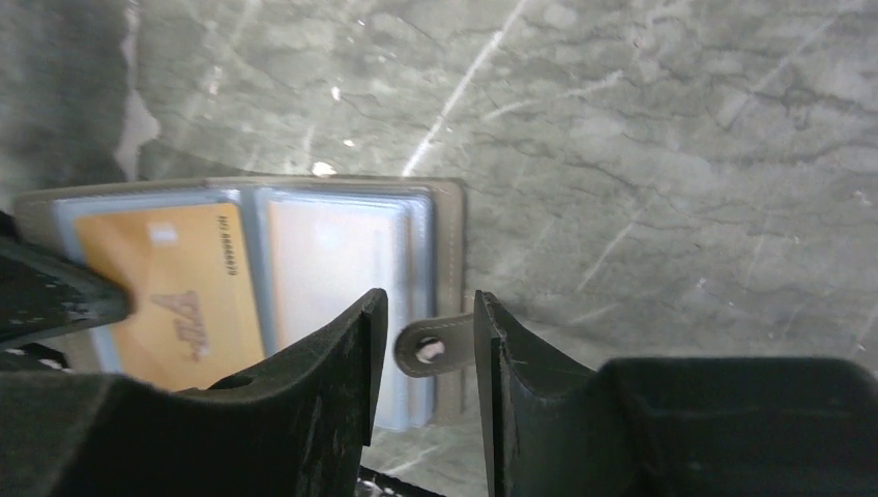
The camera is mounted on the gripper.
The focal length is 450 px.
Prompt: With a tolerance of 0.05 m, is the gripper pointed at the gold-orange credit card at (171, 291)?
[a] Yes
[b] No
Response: [b]

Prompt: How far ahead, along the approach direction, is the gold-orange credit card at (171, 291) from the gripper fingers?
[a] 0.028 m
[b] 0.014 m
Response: [b]

